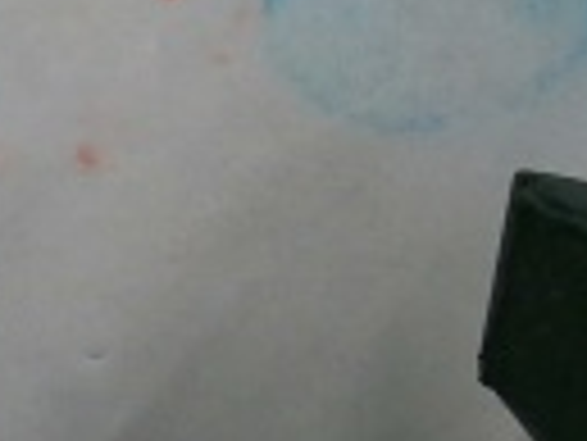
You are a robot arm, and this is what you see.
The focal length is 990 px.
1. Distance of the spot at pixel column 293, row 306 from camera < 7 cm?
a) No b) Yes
a) No
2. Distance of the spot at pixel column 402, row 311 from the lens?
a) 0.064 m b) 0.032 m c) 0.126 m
c) 0.126 m
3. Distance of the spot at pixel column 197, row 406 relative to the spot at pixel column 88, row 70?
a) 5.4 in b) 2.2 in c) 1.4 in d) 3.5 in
b) 2.2 in
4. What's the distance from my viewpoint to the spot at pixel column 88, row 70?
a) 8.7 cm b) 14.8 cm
b) 14.8 cm
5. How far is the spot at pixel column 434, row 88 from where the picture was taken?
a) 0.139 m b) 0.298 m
a) 0.139 m
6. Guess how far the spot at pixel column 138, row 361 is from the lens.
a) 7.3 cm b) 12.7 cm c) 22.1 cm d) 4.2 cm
b) 12.7 cm
